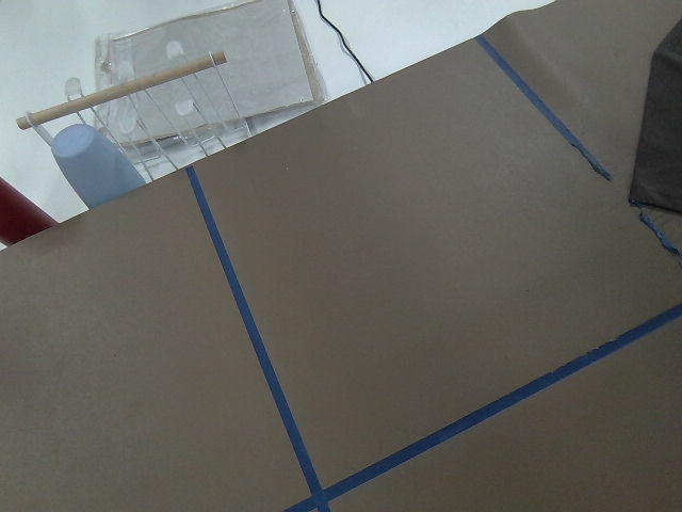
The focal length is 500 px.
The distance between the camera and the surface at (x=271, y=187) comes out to 22.6 inches.
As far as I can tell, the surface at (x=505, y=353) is 18.1 inches from the camera.
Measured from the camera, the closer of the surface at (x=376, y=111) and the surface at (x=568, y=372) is the surface at (x=568, y=372).
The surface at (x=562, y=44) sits 24.2 inches from the camera.
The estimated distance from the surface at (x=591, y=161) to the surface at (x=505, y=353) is 9.4 inches.
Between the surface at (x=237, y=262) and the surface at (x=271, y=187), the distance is 3.9 inches.
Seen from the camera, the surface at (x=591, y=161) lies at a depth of 21.1 inches.
